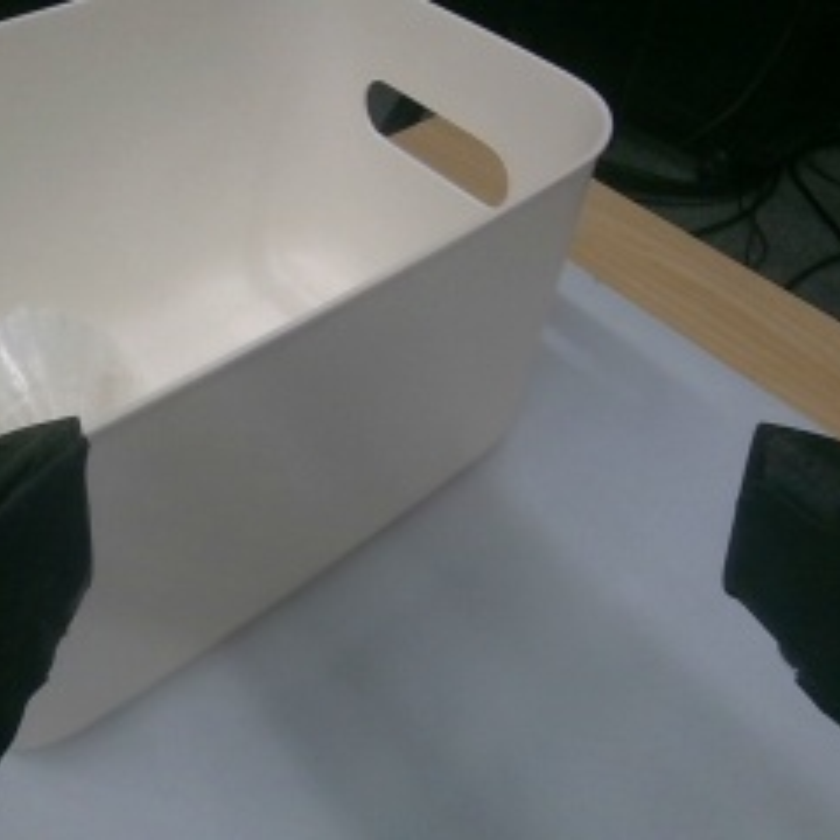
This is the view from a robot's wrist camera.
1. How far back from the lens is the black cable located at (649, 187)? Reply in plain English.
1517 mm or so.
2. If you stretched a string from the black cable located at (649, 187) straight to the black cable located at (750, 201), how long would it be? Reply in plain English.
Roughly 204 mm in a straight line.
